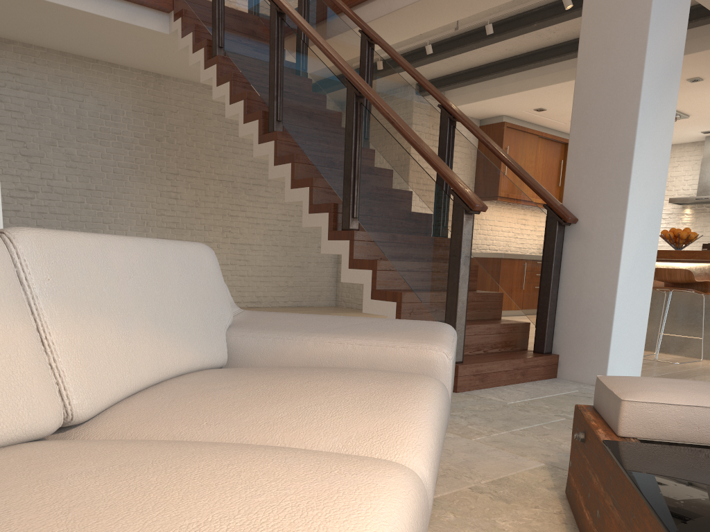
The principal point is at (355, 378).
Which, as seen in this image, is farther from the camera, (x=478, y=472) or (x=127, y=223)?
(x=127, y=223)

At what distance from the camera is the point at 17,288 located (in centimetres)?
108

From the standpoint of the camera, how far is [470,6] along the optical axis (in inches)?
200

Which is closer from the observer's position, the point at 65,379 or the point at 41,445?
the point at 41,445

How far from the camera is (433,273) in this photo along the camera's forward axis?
11.8 feet

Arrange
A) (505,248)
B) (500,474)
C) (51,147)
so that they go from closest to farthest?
(500,474) → (505,248) → (51,147)

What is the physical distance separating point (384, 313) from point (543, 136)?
6.61m

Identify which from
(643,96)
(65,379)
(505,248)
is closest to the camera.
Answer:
(65,379)

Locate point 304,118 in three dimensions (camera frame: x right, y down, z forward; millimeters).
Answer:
(-376, -1923, 4459)

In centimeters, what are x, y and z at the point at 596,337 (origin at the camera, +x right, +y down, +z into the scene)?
(153, -26, 383)

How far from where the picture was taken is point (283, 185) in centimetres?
870

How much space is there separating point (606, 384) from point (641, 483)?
2.00ft

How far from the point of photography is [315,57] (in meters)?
4.29

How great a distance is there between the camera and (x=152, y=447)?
0.94m

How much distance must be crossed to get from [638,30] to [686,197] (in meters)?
6.90

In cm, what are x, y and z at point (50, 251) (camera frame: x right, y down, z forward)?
(-59, -25, 118)

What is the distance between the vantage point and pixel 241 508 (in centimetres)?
67

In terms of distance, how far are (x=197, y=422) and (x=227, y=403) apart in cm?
10

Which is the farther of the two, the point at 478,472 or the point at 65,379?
the point at 478,472

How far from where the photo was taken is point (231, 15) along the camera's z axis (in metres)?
5.15

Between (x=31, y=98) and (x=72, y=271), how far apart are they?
22.1 ft

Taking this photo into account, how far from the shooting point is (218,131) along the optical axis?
26.1 ft

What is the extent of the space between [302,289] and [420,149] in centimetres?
583
